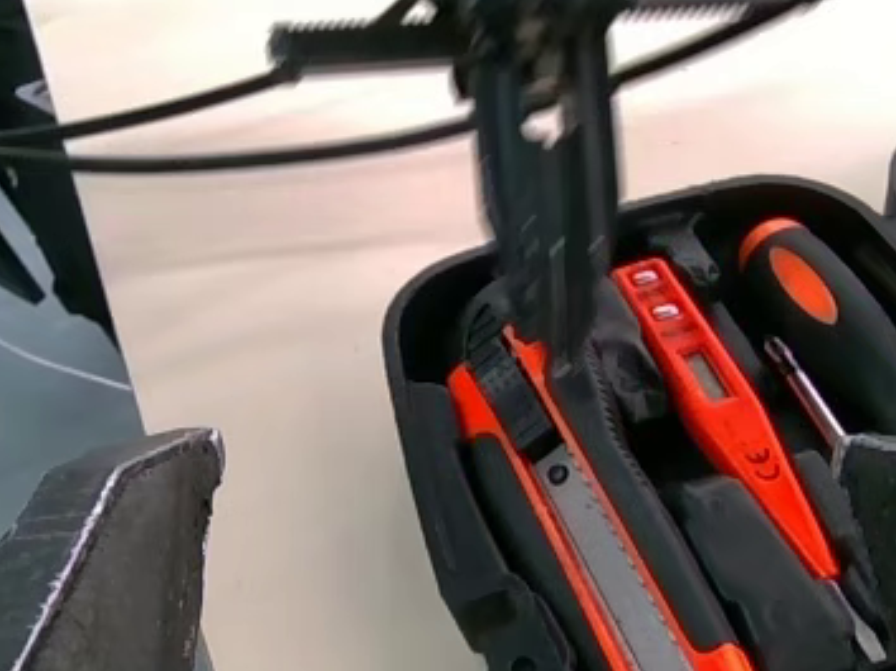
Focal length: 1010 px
Suppose I mirror this picture across its horizontal axis. Would the black-and-orange screwdriver at pixel 808,312 then appear on the right or left?
right
If the photo were mistakenly rotated 180 degrees and then flipped left-to-right, which side of centre would the black-and-orange screwdriver at pixel 808,312 be on, right or left?
right
